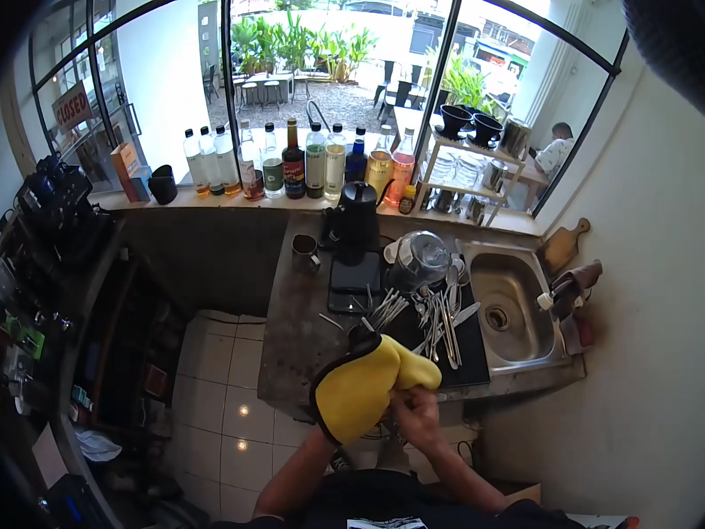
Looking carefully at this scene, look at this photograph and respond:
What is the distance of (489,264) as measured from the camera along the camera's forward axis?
96.0cm

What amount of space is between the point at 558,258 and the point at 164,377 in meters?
1.942

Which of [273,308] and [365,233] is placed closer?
[273,308]

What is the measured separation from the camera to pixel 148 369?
103.3 centimetres

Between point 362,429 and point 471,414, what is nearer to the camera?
point 362,429

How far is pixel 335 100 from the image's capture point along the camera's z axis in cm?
368.2

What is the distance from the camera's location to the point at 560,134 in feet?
4.527

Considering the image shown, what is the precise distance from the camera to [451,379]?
2.015ft

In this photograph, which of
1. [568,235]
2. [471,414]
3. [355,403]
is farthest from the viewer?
[471,414]

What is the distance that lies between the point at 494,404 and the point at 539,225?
0.915 meters

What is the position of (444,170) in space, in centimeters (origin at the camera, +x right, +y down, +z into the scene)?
(29.4, -30.5, 80.4)

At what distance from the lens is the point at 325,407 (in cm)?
30.8

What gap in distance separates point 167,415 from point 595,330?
75.68 inches

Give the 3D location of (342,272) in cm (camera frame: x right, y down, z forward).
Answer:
(-3.1, 2.5, 84.2)

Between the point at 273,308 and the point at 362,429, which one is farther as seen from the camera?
the point at 273,308

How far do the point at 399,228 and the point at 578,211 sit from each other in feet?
2.238

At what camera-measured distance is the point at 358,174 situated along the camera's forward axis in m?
0.866

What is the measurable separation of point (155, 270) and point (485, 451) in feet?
6.548

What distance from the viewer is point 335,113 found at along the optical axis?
344.6 cm

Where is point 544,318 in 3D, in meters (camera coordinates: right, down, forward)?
(0.714, 0.203, 0.810)

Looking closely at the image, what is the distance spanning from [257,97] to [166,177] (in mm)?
3495

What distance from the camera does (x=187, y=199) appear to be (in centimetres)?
88.0

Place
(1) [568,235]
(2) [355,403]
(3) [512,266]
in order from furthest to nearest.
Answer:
(3) [512,266]
(1) [568,235]
(2) [355,403]
